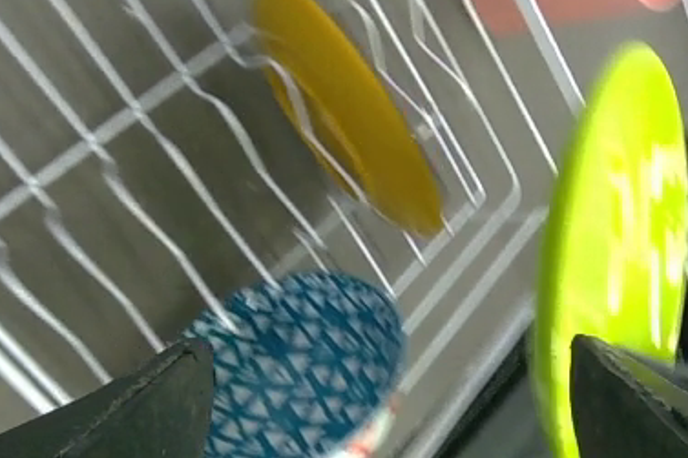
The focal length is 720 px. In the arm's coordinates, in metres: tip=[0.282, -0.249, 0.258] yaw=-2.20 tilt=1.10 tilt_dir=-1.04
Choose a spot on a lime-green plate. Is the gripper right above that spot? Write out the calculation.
Lime-green plate: at (615, 247)
Where the gripper would land: (80, 336)
Error right in the picture ≈ 0.095 m
Error up in the picture ≈ 0.029 m
Picture right, in the arm's axes = (cos(yaw), sin(yaw)) = (cos(-2.20), sin(-2.20)) = (-0.589, -0.808)
Picture up, in the arm's axes = (-sin(yaw), cos(yaw)) = (0.808, -0.589)
Move = error right × picture right + error up × picture up = 0.095 × (-0.589, -0.808) + 0.029 × (0.808, -0.589) = (-0.033, -0.094) m
New position = tip + move = (0.282, -0.249) + (-0.033, -0.094) = (0.249, -0.343) m
Length of the move = √((-0.033)² + (-0.094)²) = 0.100 m
Lined up (within 0.02 m)? 0.100 ≥ 0.02, so no
